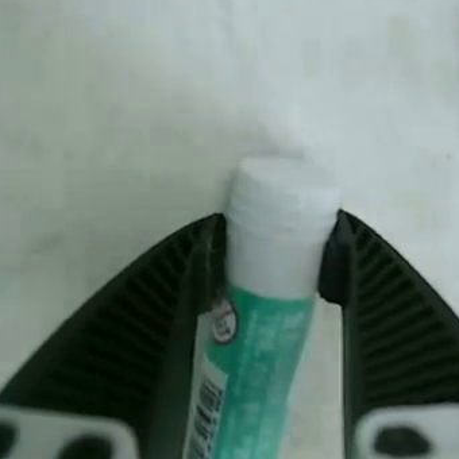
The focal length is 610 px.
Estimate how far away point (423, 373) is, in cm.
9.0
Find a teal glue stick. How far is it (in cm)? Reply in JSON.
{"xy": [284, 207], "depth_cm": 12.5}
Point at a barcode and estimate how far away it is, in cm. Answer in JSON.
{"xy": [208, 402], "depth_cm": 13.1}
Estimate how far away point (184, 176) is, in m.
0.15
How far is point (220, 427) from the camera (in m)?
0.13
